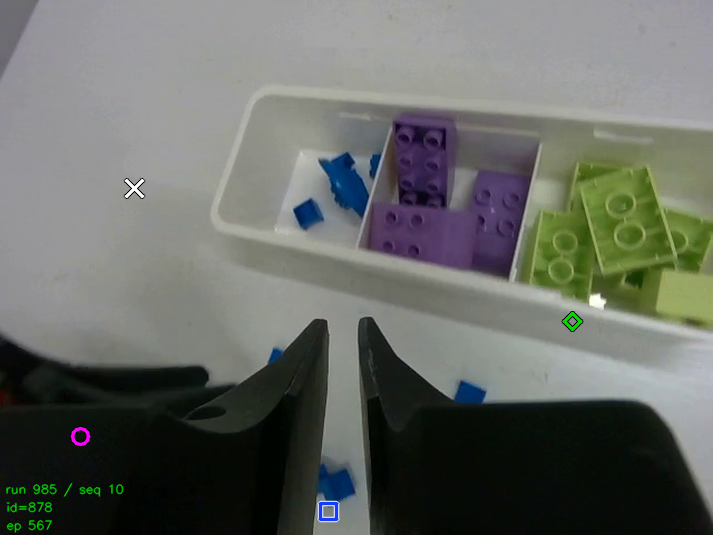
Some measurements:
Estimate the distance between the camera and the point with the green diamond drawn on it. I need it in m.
0.248 metres
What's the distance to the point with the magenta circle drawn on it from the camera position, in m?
0.033 metres
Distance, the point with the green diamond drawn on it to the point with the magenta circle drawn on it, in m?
0.259 metres
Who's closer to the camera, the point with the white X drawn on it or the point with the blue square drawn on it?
The point with the blue square drawn on it
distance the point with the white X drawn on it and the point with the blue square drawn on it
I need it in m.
0.296 metres
